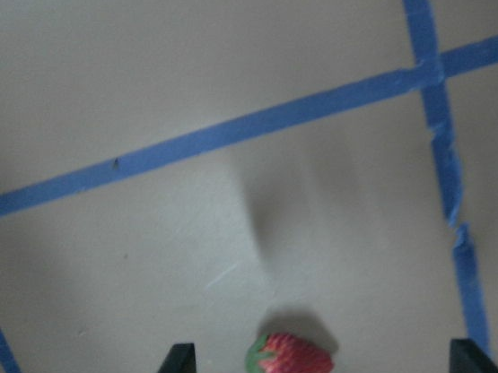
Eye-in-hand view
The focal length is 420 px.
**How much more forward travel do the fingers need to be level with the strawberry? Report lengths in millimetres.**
Roughly 19 millimetres

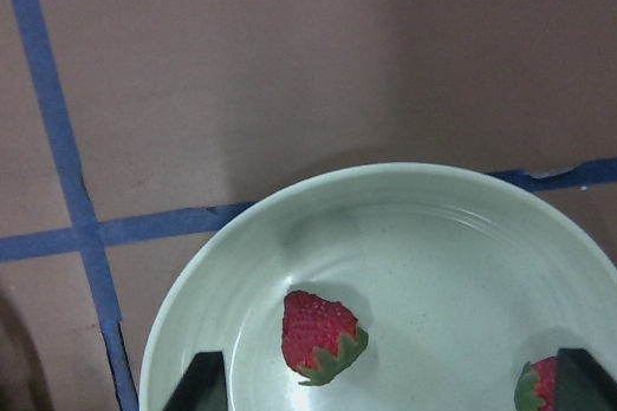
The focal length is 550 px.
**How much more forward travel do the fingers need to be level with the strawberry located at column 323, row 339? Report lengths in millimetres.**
Roughly 37 millimetres

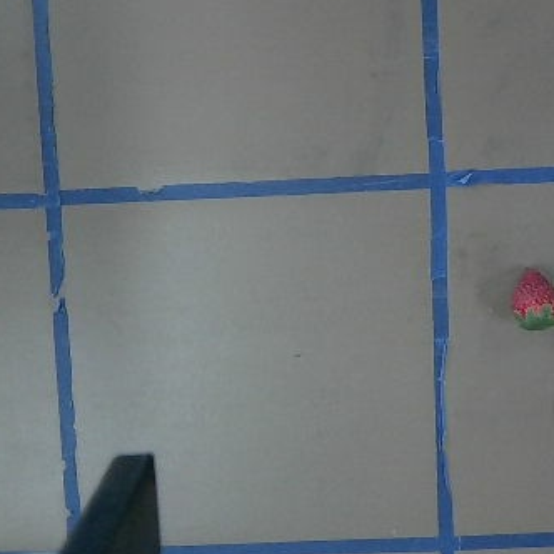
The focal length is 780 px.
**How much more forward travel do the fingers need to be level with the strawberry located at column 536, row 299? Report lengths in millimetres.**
Roughly 304 millimetres

